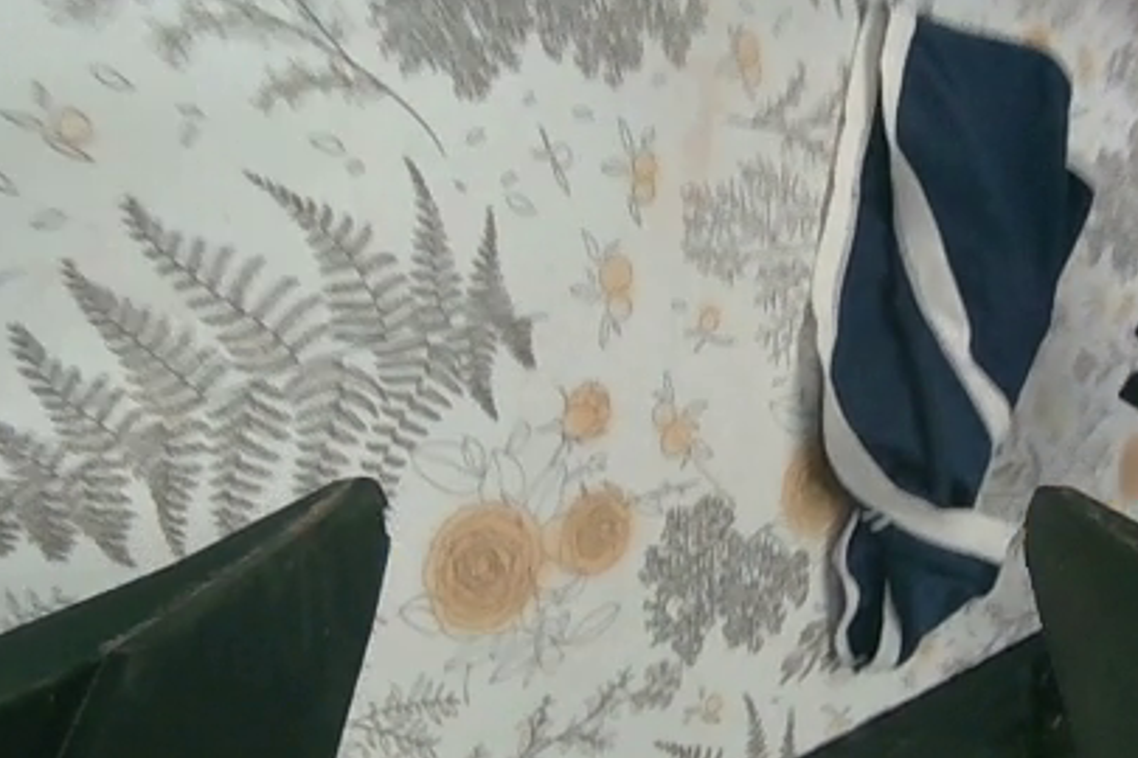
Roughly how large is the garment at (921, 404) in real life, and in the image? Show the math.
Physical size: about 25.8 cm
Edges: (874, 664), (988, 37)
Apparent size = sqrt((988 - 874)^2 + (664 - 37)^2) = 637 px
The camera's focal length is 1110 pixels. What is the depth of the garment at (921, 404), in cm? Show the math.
Depth = focal length * physical size / apparent size = 1110 * 25.8 / 637 = 45.0 cm
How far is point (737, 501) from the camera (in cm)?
39.6
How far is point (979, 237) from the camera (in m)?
0.439
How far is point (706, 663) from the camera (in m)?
0.394
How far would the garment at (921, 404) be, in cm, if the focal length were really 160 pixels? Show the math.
Depth = focal length * physical size / apparent size = 160 * 25.8 / 637 = 6.5 cm
